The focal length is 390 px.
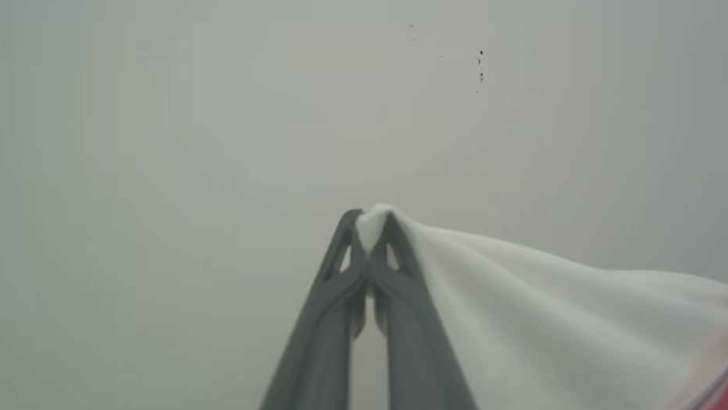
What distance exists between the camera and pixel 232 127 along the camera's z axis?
456 millimetres

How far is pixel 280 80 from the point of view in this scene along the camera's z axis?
460 millimetres

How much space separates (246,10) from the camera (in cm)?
44.3

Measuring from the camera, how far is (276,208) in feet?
1.663

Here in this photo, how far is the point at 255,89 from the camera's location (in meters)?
0.456

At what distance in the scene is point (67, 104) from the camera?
1.371 feet

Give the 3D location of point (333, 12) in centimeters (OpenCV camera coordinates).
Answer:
(-3.8, -23.5, 46.4)

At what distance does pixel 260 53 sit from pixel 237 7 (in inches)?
2.21

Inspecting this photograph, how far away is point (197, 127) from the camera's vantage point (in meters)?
0.449

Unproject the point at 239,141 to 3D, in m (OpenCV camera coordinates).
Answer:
(-0.146, -0.075, 0.460)

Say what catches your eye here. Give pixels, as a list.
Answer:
- pale wall (200,78)

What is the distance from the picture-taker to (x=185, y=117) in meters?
0.453
